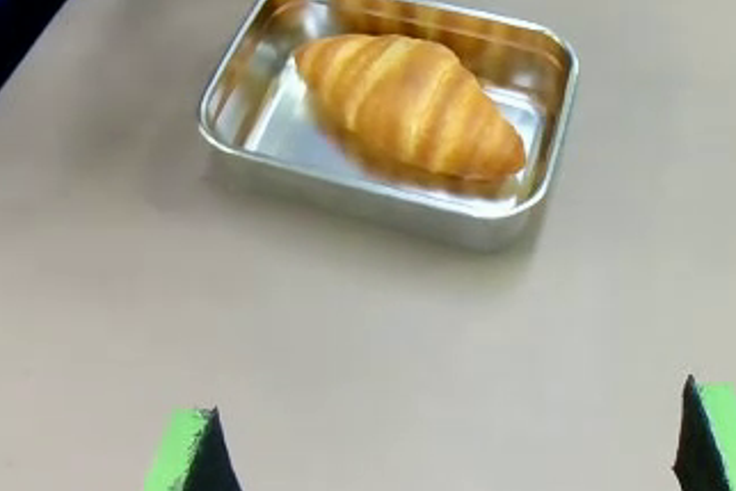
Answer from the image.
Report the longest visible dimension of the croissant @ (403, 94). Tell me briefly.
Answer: Probably 130 mm.
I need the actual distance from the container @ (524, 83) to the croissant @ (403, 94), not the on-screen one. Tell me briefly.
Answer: Roughly 82 mm in a straight line.
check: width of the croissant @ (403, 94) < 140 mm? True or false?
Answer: True.
